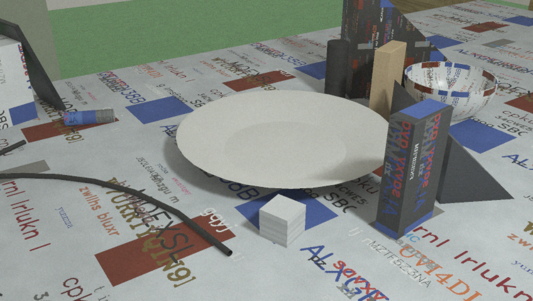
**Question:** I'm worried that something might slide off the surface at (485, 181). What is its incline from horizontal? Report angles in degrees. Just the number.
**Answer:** 90

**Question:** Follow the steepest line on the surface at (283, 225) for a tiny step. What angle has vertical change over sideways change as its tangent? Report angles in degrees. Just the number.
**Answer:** 90

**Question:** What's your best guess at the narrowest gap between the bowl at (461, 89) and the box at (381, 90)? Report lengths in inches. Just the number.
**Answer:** 0.3

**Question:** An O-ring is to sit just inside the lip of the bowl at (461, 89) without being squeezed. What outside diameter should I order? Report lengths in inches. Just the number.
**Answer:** 3.7

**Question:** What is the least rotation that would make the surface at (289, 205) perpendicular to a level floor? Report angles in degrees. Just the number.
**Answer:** 90

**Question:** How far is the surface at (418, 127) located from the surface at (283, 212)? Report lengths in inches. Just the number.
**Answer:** 4.3

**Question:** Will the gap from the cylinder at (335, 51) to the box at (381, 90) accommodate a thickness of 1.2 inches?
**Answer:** yes

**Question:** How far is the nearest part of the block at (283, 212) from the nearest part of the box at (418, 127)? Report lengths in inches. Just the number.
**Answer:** 2.1

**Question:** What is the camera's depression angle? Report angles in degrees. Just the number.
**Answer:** 28

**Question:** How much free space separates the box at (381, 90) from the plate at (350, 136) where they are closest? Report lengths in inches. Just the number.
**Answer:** 0.3

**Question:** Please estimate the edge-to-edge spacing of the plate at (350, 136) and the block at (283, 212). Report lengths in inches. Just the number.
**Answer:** 0.4

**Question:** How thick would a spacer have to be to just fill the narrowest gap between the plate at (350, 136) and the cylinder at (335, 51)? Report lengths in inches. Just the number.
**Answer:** 1.4

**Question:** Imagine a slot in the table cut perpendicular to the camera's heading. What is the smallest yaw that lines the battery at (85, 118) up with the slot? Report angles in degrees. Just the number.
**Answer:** 11

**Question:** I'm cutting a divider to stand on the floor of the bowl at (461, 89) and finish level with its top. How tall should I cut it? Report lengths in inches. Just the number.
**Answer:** 1.4

